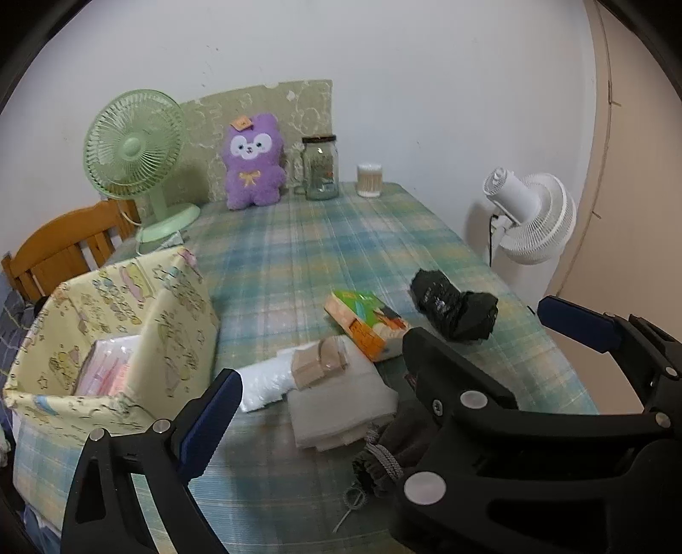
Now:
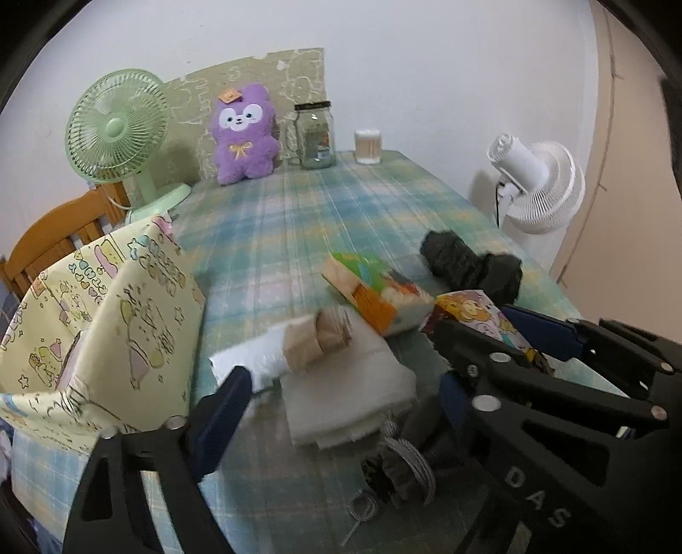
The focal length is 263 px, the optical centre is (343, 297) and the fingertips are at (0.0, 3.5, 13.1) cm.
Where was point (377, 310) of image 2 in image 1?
[369, 341]
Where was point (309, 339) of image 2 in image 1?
[313, 364]
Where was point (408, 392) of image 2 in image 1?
[390, 407]
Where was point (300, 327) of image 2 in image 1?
[306, 353]
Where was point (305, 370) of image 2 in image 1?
[308, 388]
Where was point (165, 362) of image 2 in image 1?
[190, 376]
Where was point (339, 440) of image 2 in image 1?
[335, 444]
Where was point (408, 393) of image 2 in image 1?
[390, 408]
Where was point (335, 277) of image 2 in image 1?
[335, 310]
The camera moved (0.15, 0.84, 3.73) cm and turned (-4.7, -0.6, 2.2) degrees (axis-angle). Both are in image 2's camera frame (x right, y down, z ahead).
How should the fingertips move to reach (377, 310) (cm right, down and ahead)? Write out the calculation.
In image 1: (369, 341)
Lens distortion: small
Without the rotation = (369, 341) rotated by (4.7, 0.6, -2.2) degrees = (373, 318)
Disparity in y = 318 - 310 = 8 px, too small to triangulate
Estimated depth: about 16.7 cm
Right of the camera = (x - centre x) * depth / focal length = (377 - 343) * 16.7 / 263 = 2.2 cm
Down from the camera = (y - centre y) * depth / focal length = (310 - 297) * 16.7 / 263 = 0.8 cm
Offset = (right, down, depth) - fingertips = (2.2, 0.8, 16.7) - (0.0, 3.5, 13.1) = (2.2, -2.7, 3.6) cm
Between the fingers? no
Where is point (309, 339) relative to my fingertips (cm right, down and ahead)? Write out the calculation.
In image 1: (313, 364)
Lens distortion: small
Without the rotation = (313, 364) rotated by (4.7, 0.6, -2.2) degrees = (318, 342)
Disparity in x = 318 - 309 = 9 px, too small to triangulate
Estimated depth: about 13.7 cm
Right of the camera = (x - centre x) * depth / focal length = (309 - 343) * 13.7 / 263 = -1.8 cm
Down from the camera = (y - centre y) * depth / focal length = (339 - 297) * 13.7 / 263 = 2.2 cm
Offset = (right, down, depth) - fingertips = (-1.8, 2.2, 13.7) - (0.0, 3.5, 13.1) = (-1.8, -1.3, 0.6) cm
Between the fingers? maybe
